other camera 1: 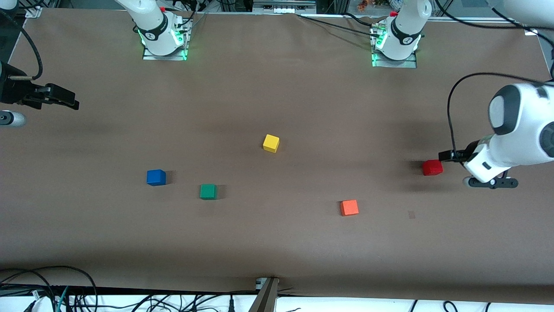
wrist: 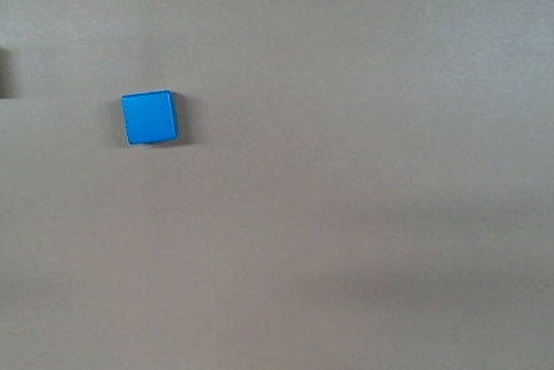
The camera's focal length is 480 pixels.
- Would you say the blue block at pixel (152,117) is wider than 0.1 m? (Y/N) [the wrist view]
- N
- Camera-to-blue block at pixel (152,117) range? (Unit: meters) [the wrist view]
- 0.496 m
